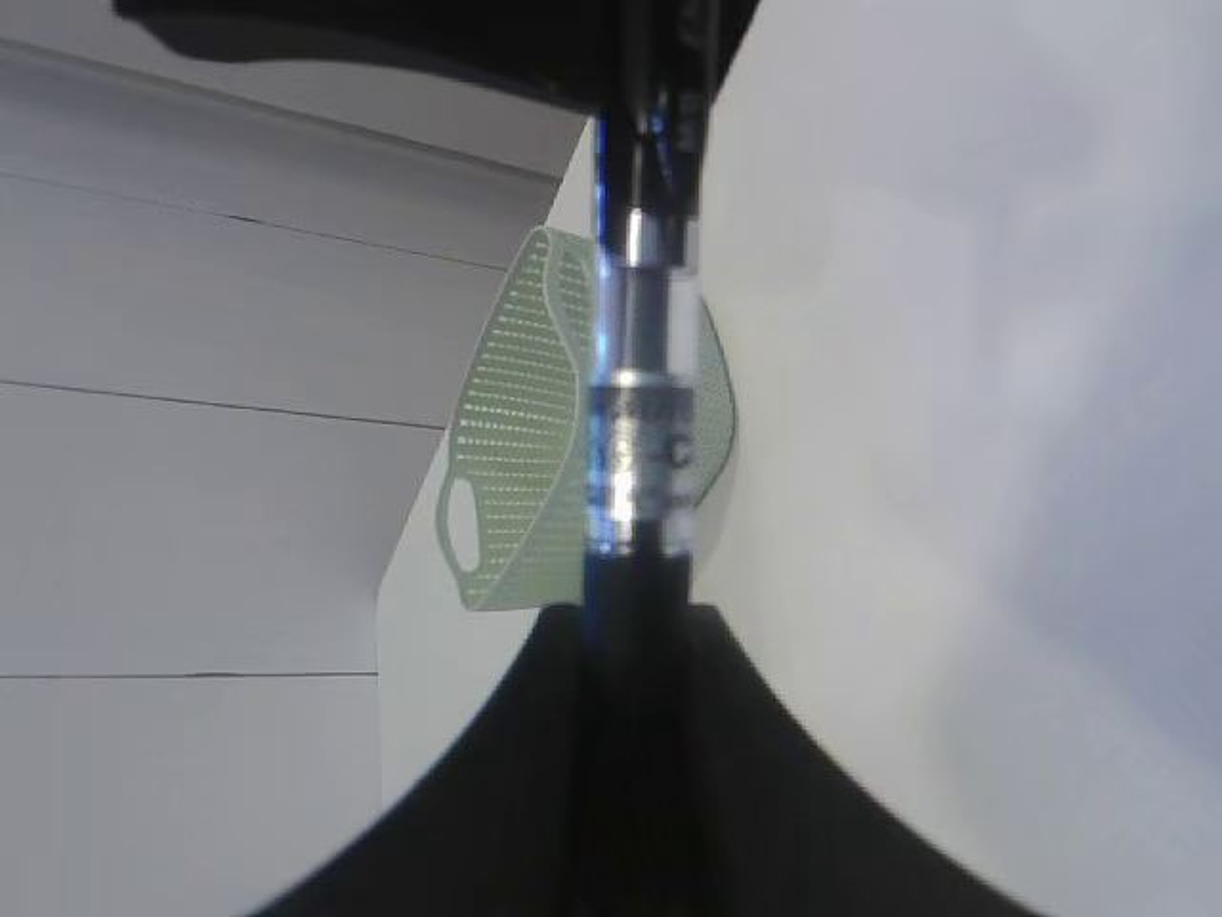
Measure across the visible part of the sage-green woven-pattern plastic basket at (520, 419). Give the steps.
Real size ≈ 19.7 cm
Edge pixels: (506, 608), (522, 249)
Size in the image = sqrt((522 - 506)^2 + (608 - 249)^2) = 359 px
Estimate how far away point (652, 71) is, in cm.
9.2
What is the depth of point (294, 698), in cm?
108.9
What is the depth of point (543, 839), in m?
0.072
